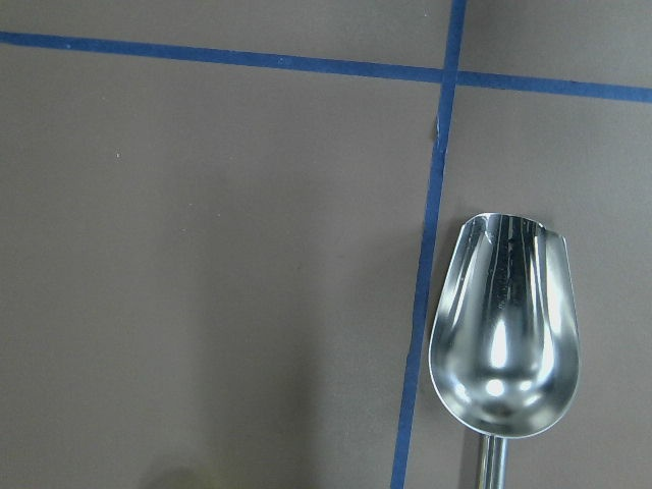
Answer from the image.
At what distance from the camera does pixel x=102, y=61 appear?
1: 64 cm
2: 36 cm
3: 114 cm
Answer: 2
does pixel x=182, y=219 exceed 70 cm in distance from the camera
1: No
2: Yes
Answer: 1
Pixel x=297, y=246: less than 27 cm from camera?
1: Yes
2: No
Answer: 2
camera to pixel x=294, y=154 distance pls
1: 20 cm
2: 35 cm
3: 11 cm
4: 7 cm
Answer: 2
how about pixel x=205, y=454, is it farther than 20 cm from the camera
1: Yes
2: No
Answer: 1
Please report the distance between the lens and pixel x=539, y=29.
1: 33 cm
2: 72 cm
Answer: 1
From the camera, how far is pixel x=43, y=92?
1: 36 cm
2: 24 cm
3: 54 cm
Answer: 1
